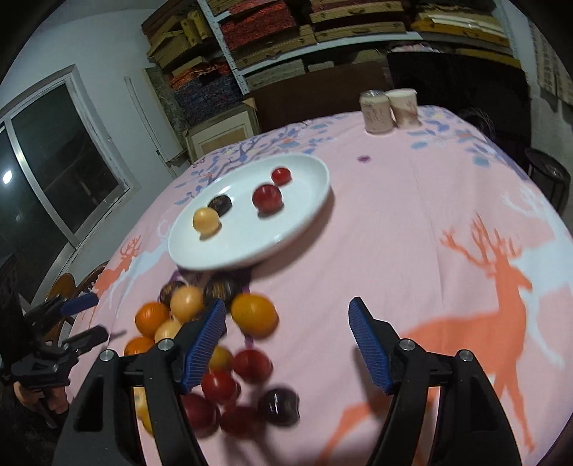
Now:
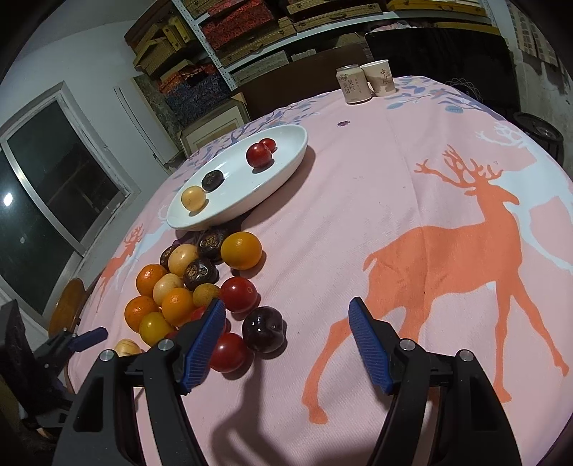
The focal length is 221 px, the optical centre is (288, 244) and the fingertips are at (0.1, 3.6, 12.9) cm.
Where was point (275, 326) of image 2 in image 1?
[291, 406]
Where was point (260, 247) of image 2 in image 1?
[274, 312]
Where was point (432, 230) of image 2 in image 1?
[450, 322]
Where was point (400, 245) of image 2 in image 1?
[418, 332]
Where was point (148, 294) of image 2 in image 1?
[149, 336]
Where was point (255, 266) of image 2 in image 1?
[269, 334]
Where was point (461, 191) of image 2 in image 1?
[482, 273]
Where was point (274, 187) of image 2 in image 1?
[289, 240]
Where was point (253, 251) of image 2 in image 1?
[267, 320]
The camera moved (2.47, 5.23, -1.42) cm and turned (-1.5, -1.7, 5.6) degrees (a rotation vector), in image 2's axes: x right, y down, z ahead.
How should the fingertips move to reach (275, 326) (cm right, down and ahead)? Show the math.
In image 1: (291, 406)
Lens distortion: too large to triangulate
Estimated depth ≈ 13.6 cm
Right of the camera ≈ -0.8 cm
Down from the camera ≈ 5.3 cm
Offset = (right, down, depth) − fingertips = (-0.8, 5.3, 13.6) − (0.1, 3.6, 12.9) = (-0.9, 1.7, 0.7) cm
Would closing now pinch that exact spot? maybe
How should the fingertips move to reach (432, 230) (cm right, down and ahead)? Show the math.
In image 1: (450, 322)
Lens distortion: too large to triangulate
Estimated depth ≈ 14.1 cm
Right of the camera ≈ 10.8 cm
Down from the camera ≈ -1.1 cm
Offset = (right, down, depth) − fingertips = (10.8, -1.1, 14.1) − (0.1, 3.6, 12.9) = (10.7, -4.7, 1.2) cm
Would closing now pinch that exact spot? no
